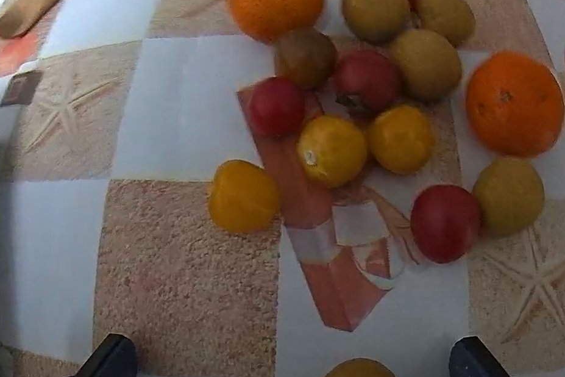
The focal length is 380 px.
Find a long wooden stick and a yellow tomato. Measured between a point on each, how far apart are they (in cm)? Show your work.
Long wooden stick: at (21, 9), depth ~ 14.5 cm
Yellow tomato: at (401, 136), depth ~ 10.9 cm
Gap across the image ~ 21.0 cm
Depth gap = 14.5 - 10.9 = 3.6 cm
Total distance = sqrt(gap across the image**2 + depth gap**2) = sqrt(21.0**2 + 3.6**2) = 21.3 cm
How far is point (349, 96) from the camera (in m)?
0.12
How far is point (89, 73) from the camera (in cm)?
13.7
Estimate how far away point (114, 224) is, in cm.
12.1
